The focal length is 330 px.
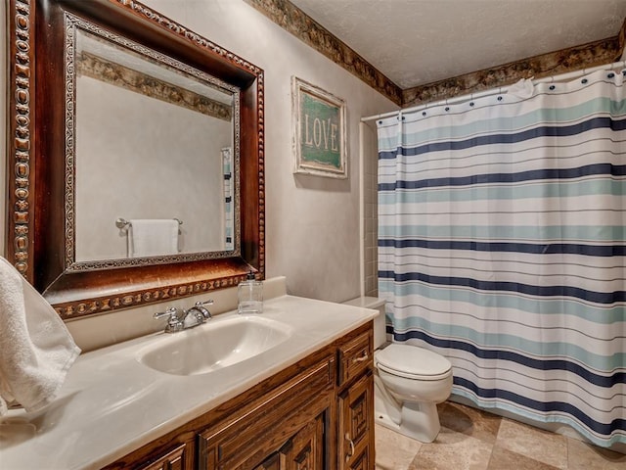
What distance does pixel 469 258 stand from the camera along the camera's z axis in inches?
78.9

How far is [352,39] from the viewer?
2133 millimetres

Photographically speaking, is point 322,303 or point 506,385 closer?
point 322,303

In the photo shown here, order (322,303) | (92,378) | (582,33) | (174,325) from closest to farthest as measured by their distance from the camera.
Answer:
1. (92,378)
2. (174,325)
3. (322,303)
4. (582,33)

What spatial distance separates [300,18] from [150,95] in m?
1.09

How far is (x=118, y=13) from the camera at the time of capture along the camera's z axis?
1.06 metres

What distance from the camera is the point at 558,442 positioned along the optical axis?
1.77m

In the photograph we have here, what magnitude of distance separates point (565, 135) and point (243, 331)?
188 cm

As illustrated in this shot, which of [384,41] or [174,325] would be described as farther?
[384,41]

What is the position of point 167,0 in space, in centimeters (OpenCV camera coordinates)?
(-54, -87, 120)

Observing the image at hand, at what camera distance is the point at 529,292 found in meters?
1.81

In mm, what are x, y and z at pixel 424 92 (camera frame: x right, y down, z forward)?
(988, -1267, 2898)

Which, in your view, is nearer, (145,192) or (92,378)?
(92,378)

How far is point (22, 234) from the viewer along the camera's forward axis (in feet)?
2.86

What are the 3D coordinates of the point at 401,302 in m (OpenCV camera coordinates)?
(0.61, 0.46, 2.23)

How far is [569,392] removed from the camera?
5.76ft

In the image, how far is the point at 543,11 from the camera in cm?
188

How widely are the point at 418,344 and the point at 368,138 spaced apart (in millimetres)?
1517

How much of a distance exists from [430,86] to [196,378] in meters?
2.96

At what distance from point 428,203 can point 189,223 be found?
151 centimetres

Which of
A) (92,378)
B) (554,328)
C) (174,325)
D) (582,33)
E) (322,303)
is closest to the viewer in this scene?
(92,378)

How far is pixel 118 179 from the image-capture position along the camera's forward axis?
1.10m

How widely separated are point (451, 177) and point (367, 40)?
1059mm
